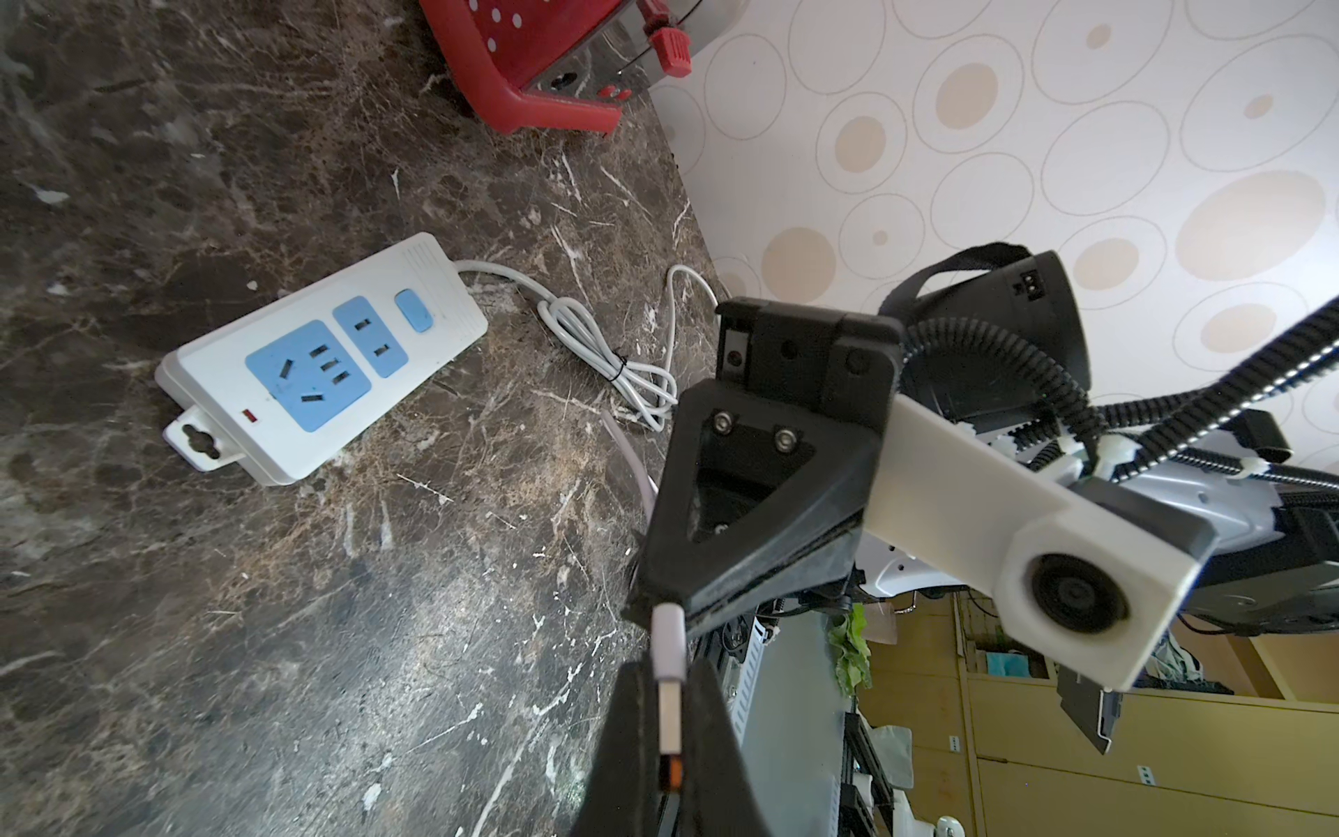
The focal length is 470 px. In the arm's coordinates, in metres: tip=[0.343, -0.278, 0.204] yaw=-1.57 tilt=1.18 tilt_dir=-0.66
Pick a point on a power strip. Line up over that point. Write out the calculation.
Power strip: at (286, 381)
Where the gripper would land: (287, 642)
Error right in the image: about -0.033 m
Error up in the image: about 0.092 m
Image right, in the arm's axes = (cos(yaw), sin(yaw)) = (cos(-1.57), sin(-1.57)) = (0.001, -1.000)
Image up, in the arm's axes = (-sin(yaw), cos(yaw)) = (1.000, 0.001)
Move = error right * image right + error up * image up = -0.033 * (0.001, -1.000) + 0.092 * (1.000, 0.001) = (0.092, 0.033) m
New position = tip + move = (0.343, -0.278) + (0.092, 0.033) = (0.435, -0.245) m
Length of the move = sqrt(0.092^2 + 0.033^2) = 0.098 m
Already lined up (within 0.02 m)? 0.098 >= 0.02, so no
